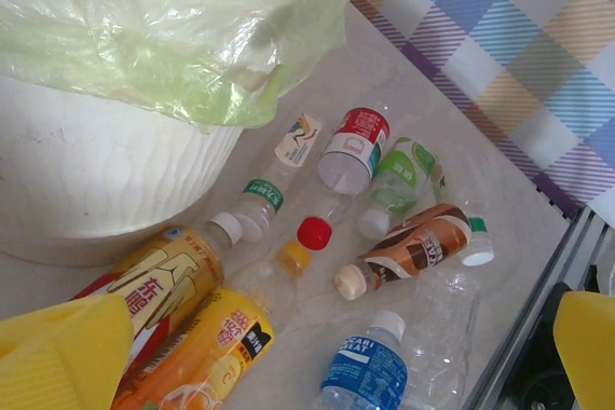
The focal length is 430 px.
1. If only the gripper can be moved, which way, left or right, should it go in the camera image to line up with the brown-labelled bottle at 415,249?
right
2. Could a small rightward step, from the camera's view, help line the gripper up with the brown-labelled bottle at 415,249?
yes
